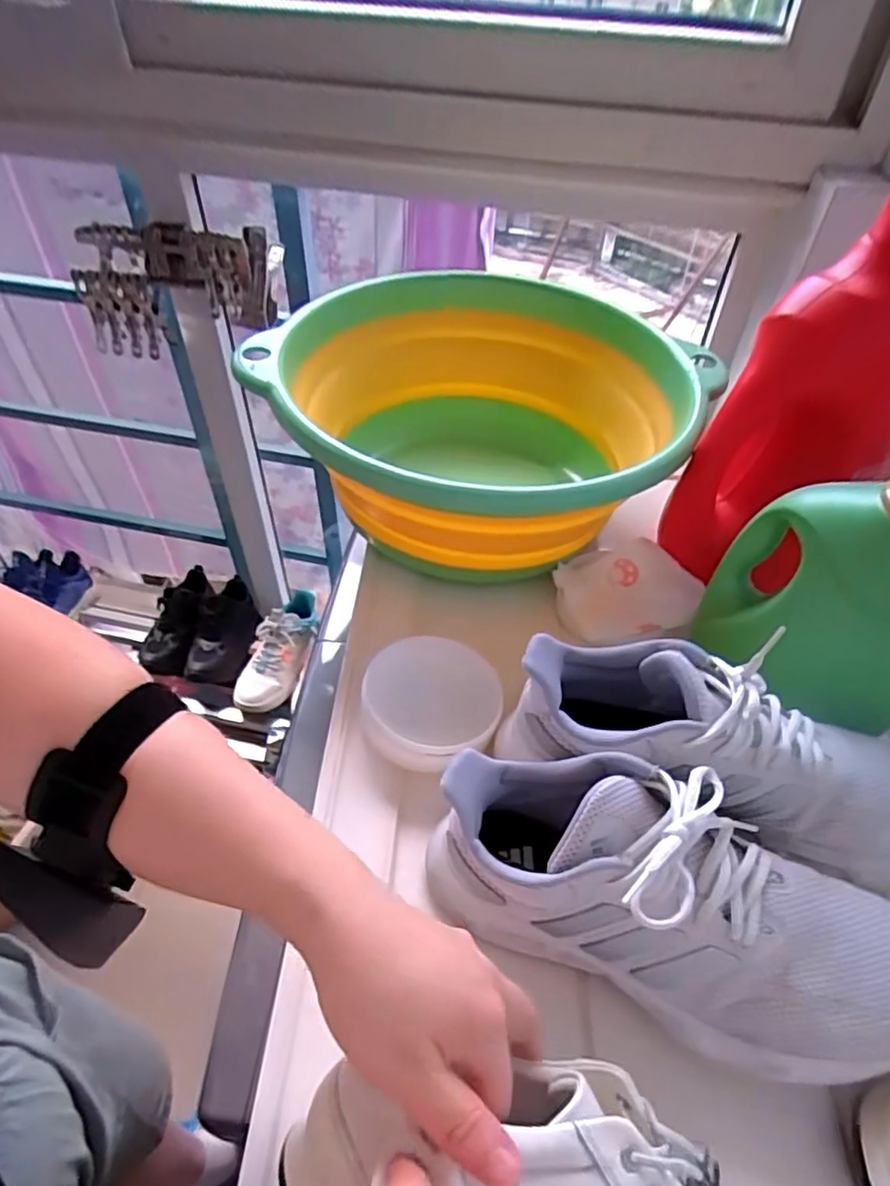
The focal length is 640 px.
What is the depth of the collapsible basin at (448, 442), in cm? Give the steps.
Edge pixels: (233, 374), (723, 374)
Actual span ≈ 44.0 cm
Apparent span = 723 - 233 = 490 px
Depth = focal length × actual span / apparent span = 640 × 44.0 / 490 = 57.5 cm
